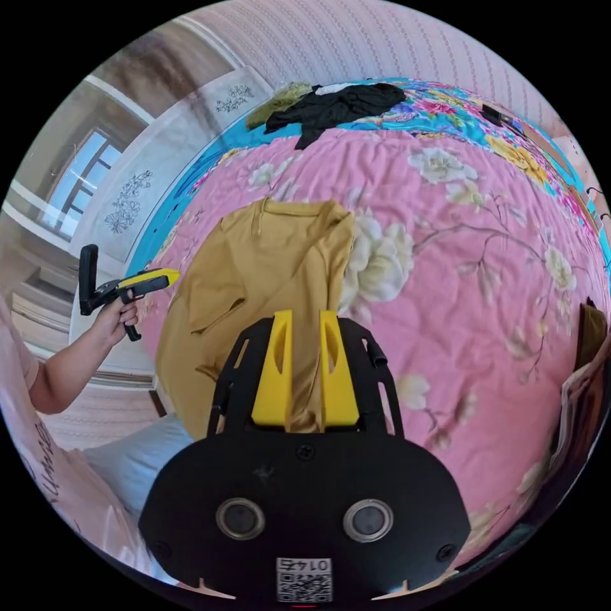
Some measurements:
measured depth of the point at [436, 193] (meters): 0.180
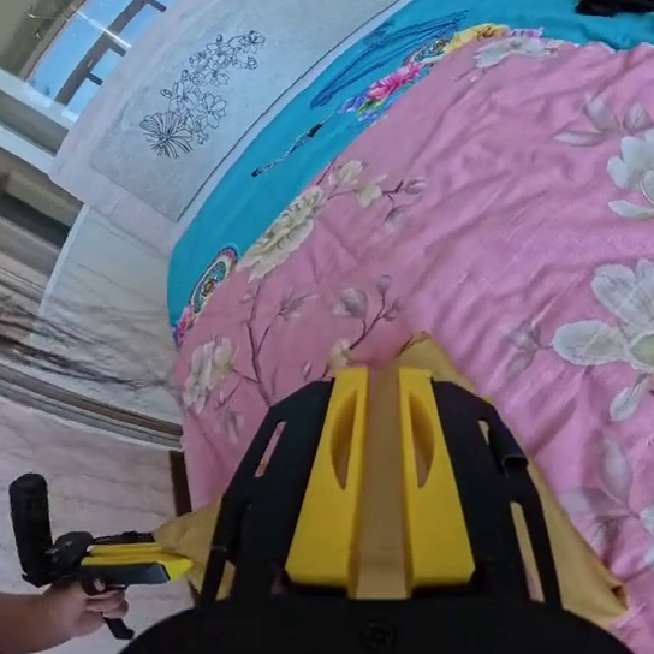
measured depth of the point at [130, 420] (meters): 1.402
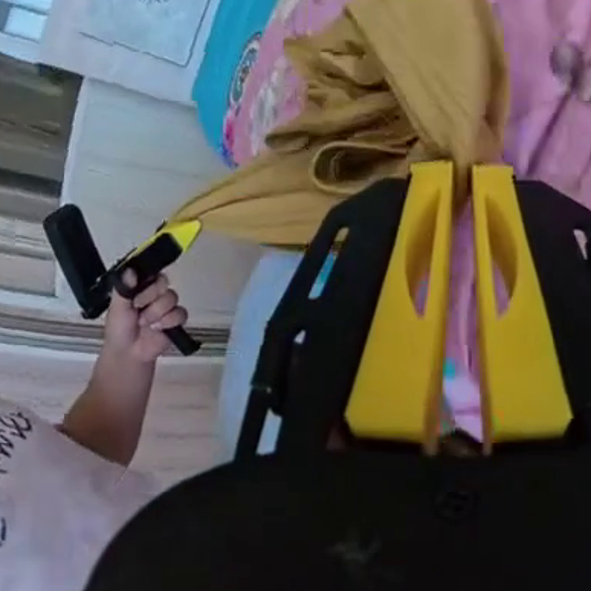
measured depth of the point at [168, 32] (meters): 0.979
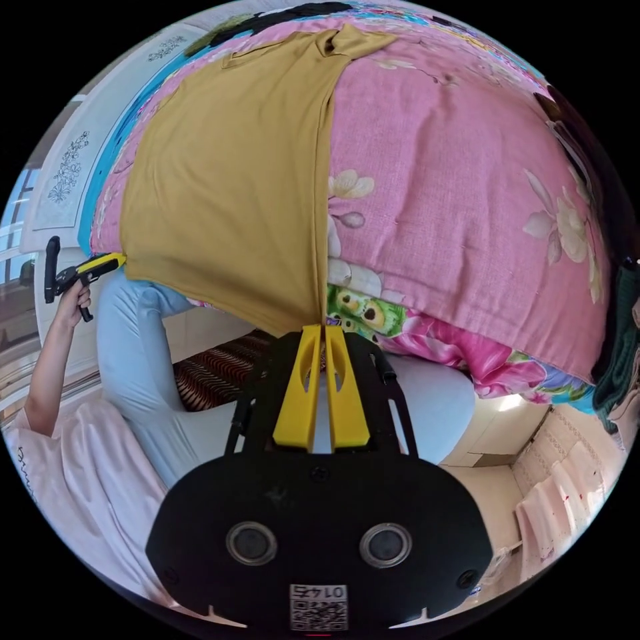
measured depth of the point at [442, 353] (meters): 0.156
